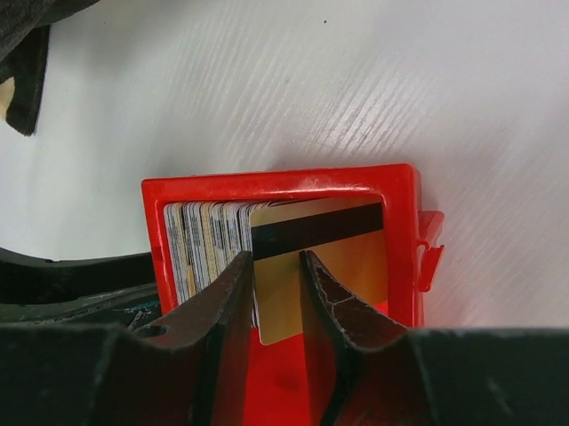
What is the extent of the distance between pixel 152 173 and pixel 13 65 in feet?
0.548

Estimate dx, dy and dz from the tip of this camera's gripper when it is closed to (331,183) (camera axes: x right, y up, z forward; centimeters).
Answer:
(2.0, 2.8, -1.5)

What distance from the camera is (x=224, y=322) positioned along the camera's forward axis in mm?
80

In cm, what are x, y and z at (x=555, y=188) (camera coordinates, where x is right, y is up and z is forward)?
(11.8, 1.1, 16.7)

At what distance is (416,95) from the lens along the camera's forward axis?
186 millimetres

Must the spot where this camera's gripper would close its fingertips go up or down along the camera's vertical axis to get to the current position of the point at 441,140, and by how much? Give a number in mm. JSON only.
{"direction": "up", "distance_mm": 52}

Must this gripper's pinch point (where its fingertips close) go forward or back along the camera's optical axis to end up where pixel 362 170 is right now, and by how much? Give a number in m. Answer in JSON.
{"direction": "back", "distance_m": 0.020}

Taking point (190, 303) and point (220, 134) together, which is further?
point (220, 134)

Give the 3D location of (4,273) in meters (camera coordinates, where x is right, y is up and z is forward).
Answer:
(-0.154, -0.034, 0.207)

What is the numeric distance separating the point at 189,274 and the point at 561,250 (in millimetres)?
167

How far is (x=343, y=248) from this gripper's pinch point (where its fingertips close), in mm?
27

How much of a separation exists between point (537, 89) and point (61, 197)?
0.349 meters

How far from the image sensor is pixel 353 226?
0.150 meters

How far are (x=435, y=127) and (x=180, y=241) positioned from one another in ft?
0.432

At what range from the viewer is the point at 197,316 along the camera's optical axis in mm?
82

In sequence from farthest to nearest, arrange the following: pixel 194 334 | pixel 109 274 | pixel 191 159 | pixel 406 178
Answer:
pixel 191 159, pixel 109 274, pixel 406 178, pixel 194 334

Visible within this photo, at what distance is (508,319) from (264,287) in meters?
0.126

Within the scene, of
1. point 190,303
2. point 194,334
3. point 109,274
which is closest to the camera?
point 194,334

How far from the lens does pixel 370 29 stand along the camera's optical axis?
189 millimetres

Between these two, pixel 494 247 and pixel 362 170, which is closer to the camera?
pixel 362 170

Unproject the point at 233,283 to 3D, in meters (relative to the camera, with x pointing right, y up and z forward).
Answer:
(-0.014, -0.019, 0.105)

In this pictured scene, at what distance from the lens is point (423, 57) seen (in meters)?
0.181

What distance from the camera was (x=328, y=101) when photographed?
0.206 m

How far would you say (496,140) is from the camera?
6.86 inches

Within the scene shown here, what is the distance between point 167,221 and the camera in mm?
173

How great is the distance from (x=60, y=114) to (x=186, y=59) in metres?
0.141

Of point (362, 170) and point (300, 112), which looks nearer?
point (362, 170)
